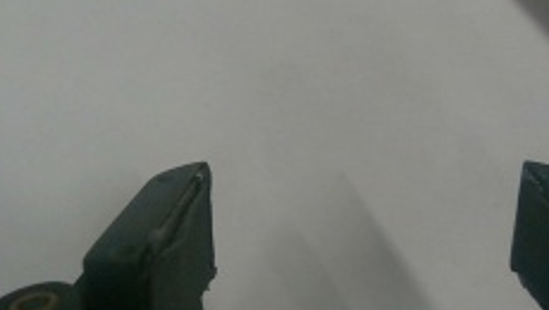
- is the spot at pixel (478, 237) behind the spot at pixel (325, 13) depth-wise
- No
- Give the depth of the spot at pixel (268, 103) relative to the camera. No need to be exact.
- Around 6 inches
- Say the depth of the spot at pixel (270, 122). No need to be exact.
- Around 6 inches
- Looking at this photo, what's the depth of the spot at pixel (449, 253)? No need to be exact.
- Around 5 inches
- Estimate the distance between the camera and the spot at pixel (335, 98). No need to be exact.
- Around 6 inches
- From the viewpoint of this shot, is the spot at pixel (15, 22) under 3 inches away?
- No
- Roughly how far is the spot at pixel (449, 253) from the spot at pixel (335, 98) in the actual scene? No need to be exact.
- Around 2 inches
